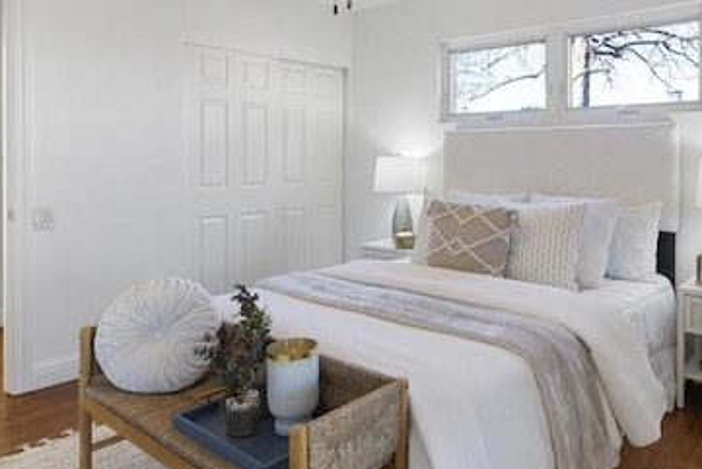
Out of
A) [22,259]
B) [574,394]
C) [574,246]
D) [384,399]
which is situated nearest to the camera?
[384,399]

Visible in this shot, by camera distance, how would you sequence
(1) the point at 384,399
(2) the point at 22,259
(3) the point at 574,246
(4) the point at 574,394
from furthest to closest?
(2) the point at 22,259 → (3) the point at 574,246 → (4) the point at 574,394 → (1) the point at 384,399

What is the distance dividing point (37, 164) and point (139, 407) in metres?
1.89

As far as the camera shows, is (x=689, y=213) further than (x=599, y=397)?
Yes

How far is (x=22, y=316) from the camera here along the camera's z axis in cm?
334

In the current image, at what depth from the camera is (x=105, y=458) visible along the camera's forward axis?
2.60 meters

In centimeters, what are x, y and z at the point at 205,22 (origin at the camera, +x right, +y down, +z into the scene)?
(-99, -147, 388)

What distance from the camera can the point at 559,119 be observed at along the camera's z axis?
11.8ft

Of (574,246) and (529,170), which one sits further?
(529,170)

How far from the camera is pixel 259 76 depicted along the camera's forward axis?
4295mm

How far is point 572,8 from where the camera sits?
11.1 feet

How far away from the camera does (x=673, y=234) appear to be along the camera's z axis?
3050 mm

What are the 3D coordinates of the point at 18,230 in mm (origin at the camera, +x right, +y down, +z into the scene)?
(-1764, -45, 3276)

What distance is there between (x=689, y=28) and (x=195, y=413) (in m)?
3.22

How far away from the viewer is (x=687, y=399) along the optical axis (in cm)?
294

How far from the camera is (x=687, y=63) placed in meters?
3.04

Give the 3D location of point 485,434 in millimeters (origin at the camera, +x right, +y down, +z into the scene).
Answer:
(381, 547, 1613)

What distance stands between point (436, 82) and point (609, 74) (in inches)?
50.9

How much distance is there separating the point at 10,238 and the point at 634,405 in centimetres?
316

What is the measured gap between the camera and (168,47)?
3.72 metres

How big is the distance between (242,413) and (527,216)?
1.73 m

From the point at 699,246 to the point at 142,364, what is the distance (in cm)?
282

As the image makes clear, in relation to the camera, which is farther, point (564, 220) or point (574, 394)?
point (564, 220)
